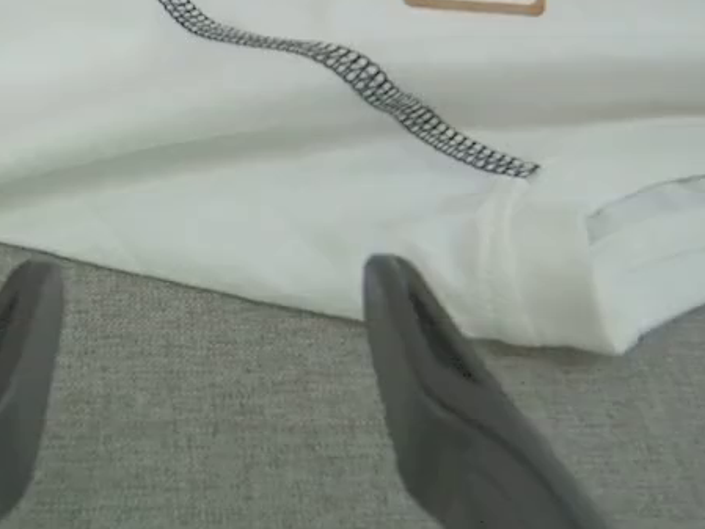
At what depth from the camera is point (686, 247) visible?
210mm

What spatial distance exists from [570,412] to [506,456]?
9.5 cm

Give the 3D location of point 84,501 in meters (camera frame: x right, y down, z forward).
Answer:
(-0.050, 0.044, 0.139)

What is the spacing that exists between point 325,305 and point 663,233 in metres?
0.091

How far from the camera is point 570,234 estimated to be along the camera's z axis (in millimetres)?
177

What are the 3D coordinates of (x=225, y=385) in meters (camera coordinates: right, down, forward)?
(-0.026, 0.025, 0.159)

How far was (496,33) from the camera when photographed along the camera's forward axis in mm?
217

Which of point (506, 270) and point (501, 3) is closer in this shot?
point (506, 270)

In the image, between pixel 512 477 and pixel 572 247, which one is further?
pixel 572 247

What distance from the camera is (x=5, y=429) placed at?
8.0 centimetres

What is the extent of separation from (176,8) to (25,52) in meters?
0.042

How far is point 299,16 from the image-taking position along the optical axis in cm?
20.7

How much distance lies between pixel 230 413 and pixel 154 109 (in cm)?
7.2

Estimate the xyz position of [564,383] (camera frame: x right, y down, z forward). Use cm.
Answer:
(4.4, 2.5, 17.9)

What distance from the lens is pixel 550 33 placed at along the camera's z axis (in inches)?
8.75

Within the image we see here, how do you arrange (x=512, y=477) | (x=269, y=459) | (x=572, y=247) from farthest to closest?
(x=572, y=247), (x=269, y=459), (x=512, y=477)

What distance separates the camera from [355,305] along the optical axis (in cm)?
17.5

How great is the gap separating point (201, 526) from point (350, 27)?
13.2 centimetres

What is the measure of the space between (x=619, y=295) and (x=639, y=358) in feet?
0.049

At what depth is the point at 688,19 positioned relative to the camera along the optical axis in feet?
0.807

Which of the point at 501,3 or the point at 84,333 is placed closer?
the point at 84,333

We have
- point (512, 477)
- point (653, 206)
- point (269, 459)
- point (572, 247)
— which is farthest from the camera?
point (653, 206)

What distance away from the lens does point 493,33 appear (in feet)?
0.712
